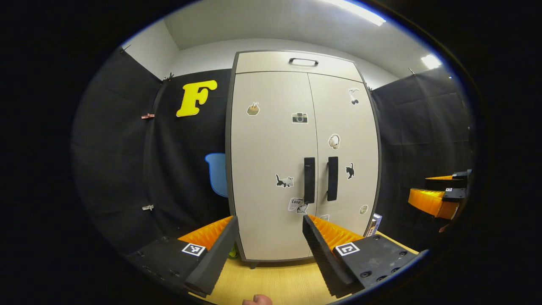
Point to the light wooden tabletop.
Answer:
[275,284]

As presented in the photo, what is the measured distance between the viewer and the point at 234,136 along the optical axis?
36.7 cm

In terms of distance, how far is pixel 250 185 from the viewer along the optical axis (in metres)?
0.363

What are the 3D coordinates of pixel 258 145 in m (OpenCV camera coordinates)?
(-0.034, -0.028, 0.370)

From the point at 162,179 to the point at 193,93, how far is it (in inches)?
28.50

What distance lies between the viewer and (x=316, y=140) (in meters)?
0.379

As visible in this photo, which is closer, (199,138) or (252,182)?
(252,182)

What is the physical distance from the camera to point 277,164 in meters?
0.371

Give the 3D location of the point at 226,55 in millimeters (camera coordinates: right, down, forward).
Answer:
(-404, -1027, 872)

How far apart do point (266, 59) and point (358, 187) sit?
0.610 meters

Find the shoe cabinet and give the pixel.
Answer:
[271,237]

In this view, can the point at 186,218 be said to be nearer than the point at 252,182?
No

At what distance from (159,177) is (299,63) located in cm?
104.7

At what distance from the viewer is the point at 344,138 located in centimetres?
38.3

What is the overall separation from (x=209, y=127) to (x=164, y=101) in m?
0.532

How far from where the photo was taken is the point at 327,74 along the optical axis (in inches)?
15.40

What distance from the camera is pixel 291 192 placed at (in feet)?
1.210

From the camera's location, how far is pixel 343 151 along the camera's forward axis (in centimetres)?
38.0

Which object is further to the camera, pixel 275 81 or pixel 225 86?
pixel 225 86
